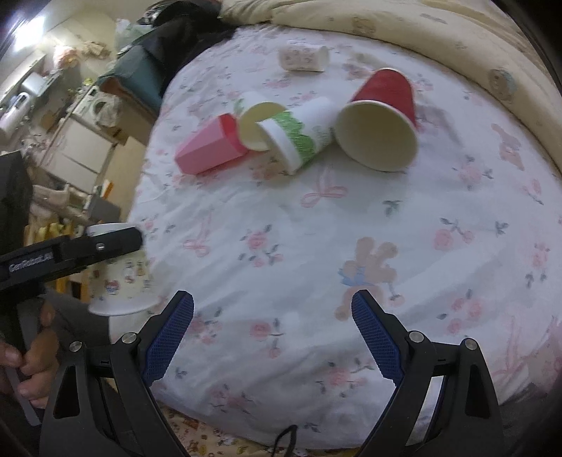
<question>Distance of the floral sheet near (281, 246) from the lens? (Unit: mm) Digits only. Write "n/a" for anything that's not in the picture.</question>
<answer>225</answer>
